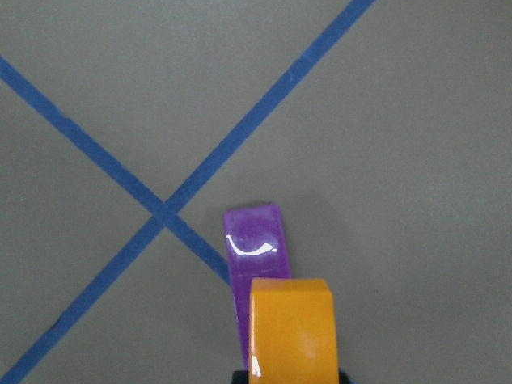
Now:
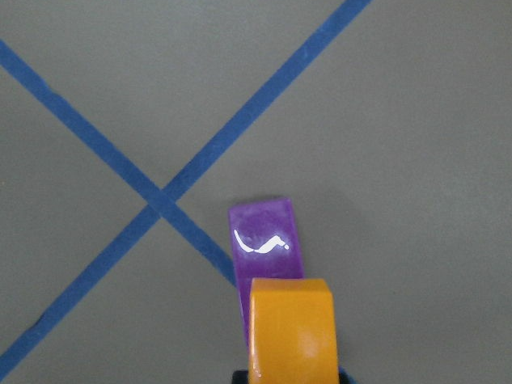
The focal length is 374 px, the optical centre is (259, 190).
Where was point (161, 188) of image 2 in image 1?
[164, 201]
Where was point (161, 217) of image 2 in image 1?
[164, 227]
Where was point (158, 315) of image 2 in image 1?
[164, 316]
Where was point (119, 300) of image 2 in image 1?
[128, 303]
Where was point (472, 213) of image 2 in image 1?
[446, 217]
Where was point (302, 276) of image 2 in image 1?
[288, 275]
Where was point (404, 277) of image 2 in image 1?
[385, 277]
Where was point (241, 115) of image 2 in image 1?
[234, 134]
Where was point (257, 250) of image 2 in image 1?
[248, 252]
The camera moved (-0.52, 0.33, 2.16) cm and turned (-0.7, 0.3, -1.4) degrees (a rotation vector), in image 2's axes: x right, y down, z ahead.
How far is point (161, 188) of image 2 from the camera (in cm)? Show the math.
In image 1: (164, 201)
Lens distortion: small
Without the rotation = (164, 201) rotated by (0.7, -0.3, 1.4) degrees = (162, 194)
Shift in y = 194 - 188 = 6 px, too small to triangulate
Estimated depth ≈ 19.8 cm
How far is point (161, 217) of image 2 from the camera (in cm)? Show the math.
In image 1: (164, 227)
Lens distortion: small
Without the rotation = (164, 227) rotated by (0.7, -0.3, 1.4) degrees = (161, 220)
Shift in y = 220 - 217 = 3 px, too small to triangulate
Estimated depth ≈ 19.9 cm
